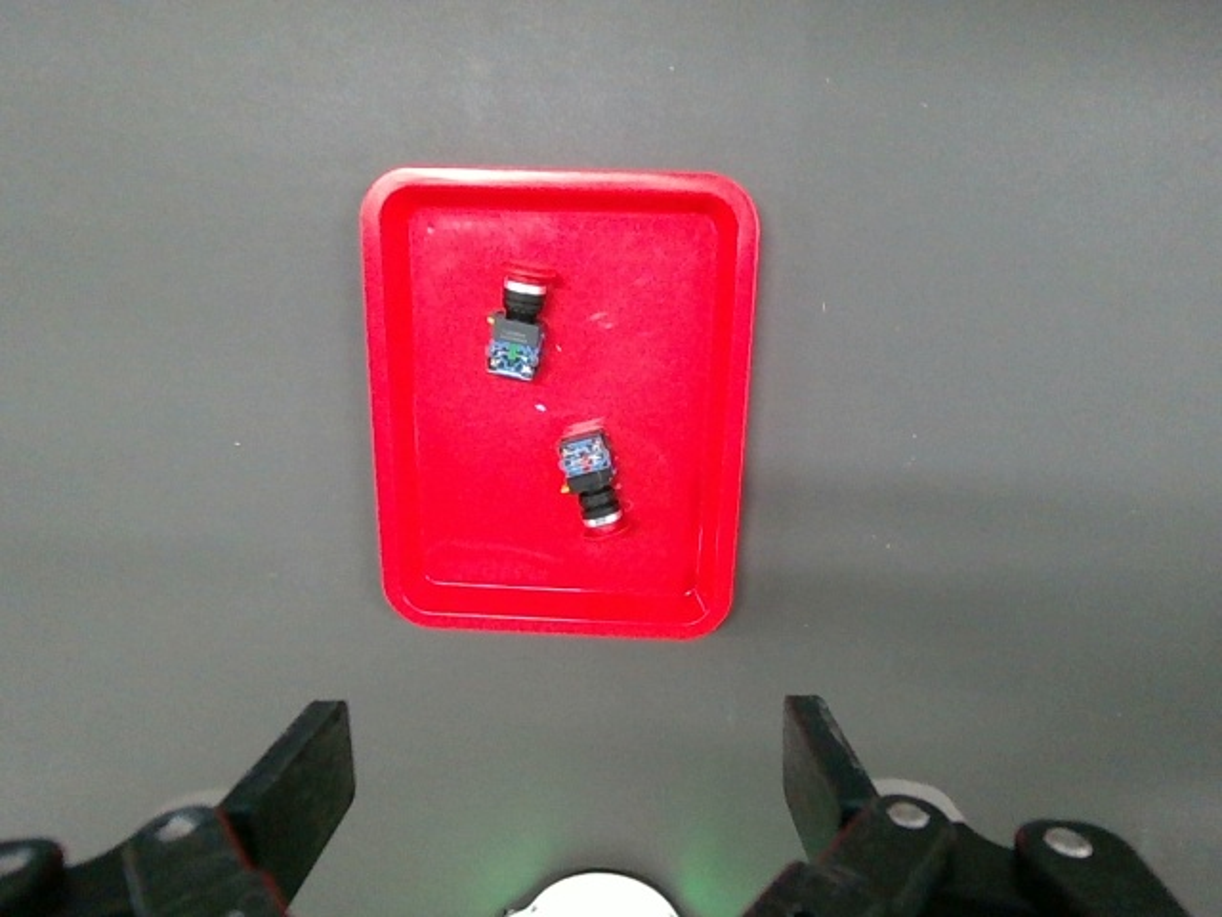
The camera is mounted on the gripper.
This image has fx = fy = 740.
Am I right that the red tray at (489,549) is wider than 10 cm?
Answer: Yes.
